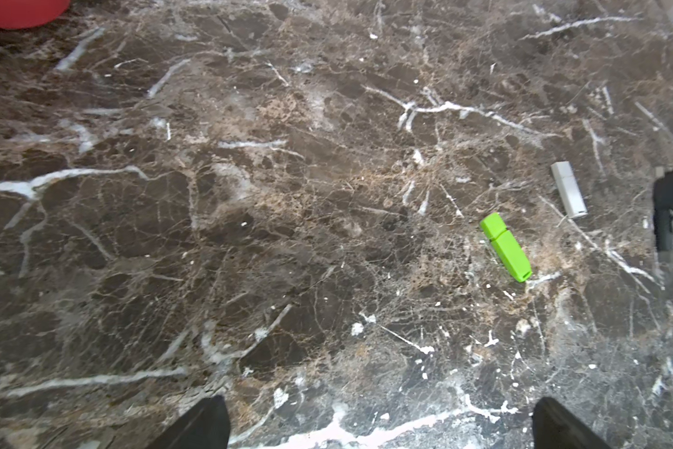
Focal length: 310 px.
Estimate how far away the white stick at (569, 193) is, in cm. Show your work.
Actual span ≈ 5.7 cm
Edges: (559, 161), (578, 217)
Span in the image = sqrt((578 - 559)^2 + (217 - 161)^2) = 59 px
Depth = focal length * actual span / span in the image = 310 * 5.7 / 59 = 29.9 cm
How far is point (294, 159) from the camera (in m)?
0.239
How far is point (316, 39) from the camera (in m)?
0.275
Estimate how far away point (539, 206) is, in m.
0.307
